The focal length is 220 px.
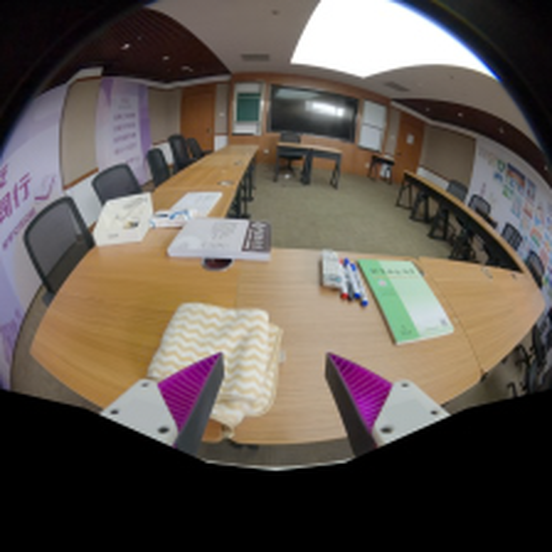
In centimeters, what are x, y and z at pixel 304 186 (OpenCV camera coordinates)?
(51.7, -164.3, 372.5)

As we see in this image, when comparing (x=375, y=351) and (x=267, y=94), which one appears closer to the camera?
(x=375, y=351)

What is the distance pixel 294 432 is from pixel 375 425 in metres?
0.251

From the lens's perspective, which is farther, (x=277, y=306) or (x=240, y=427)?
(x=277, y=306)

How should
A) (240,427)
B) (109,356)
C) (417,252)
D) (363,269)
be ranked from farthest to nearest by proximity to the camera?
(417,252) → (363,269) → (109,356) → (240,427)

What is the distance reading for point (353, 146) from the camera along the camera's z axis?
485.4cm

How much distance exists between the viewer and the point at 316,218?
262.4 centimetres

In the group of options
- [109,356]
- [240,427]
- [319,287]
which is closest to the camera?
[240,427]

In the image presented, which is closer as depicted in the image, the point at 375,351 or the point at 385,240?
the point at 375,351

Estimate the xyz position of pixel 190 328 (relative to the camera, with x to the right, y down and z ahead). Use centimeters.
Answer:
(-13.1, 8.3, 30.7)

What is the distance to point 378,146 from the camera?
4827 millimetres

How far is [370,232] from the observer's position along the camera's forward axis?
2.479 meters

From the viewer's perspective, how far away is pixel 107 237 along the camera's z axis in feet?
1.879

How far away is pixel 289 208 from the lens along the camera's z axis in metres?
2.801

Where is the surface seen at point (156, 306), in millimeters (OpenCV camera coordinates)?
(-259, 68, 413)

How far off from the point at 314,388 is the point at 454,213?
10.539ft

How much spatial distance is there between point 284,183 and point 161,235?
3533mm

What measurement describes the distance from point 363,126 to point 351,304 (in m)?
6.156

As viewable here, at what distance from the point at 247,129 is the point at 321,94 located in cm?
217.9

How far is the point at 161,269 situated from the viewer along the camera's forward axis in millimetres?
507

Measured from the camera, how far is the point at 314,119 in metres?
4.397

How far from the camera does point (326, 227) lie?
243.4 centimetres

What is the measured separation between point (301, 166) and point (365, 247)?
3.642 meters
